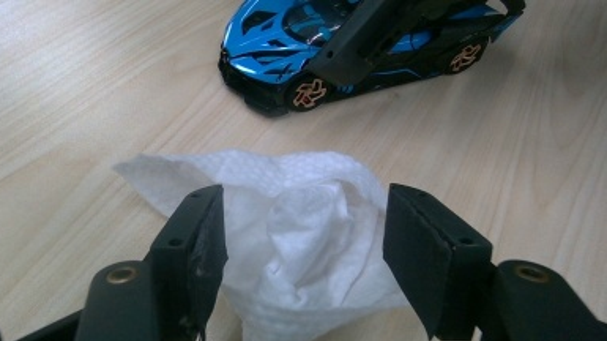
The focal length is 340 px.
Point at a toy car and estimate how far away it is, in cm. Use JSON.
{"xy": [387, 44], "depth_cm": 13.2}
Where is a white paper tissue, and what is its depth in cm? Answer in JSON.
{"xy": [331, 275], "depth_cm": 9.3}
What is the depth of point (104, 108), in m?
0.164
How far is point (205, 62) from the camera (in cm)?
18.3
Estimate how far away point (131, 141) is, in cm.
15.4
